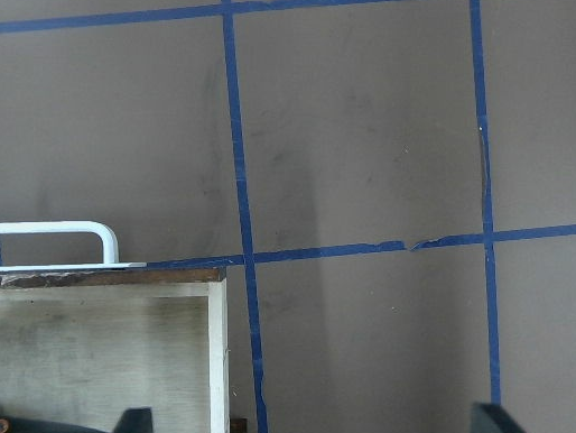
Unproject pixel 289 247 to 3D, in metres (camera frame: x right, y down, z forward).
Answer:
(0.002, 0.030, 0.510)

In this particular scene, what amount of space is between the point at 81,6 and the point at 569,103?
18.90 inches

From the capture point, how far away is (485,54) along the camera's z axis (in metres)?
0.508

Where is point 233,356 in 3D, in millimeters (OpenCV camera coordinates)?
(-54, 139, 514)

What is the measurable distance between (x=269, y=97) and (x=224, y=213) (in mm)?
120

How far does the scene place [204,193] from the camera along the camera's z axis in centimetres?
50.2

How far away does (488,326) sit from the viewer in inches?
20.70

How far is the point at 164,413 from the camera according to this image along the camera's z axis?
15.24 inches

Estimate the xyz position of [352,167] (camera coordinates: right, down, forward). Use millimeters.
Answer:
(63, -48, 508)

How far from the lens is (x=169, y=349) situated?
0.390 m

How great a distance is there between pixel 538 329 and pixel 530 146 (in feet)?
0.603

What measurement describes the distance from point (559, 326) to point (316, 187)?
285 millimetres

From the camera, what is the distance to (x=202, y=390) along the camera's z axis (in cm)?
39.2

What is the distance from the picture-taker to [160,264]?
0.503 metres

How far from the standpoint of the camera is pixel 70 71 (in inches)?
19.16

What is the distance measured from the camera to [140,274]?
33.0 cm

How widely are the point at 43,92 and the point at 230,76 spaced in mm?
178

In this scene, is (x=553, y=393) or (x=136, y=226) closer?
(x=136, y=226)

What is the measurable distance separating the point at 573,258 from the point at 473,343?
131 mm

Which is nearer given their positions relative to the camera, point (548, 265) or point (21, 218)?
point (21, 218)
